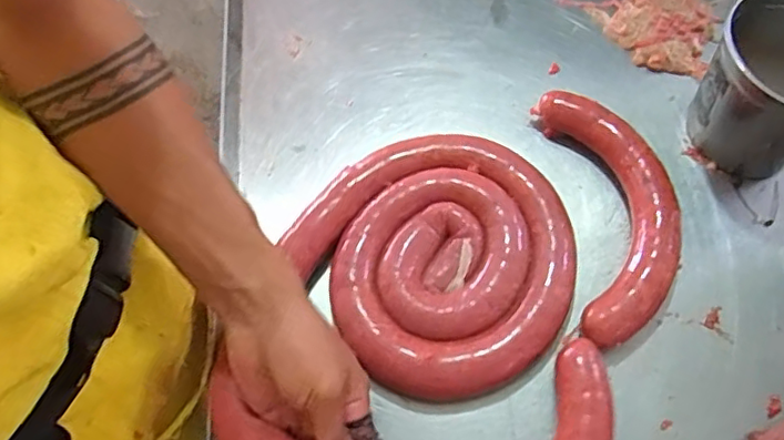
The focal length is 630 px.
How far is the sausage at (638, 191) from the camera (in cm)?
56.1
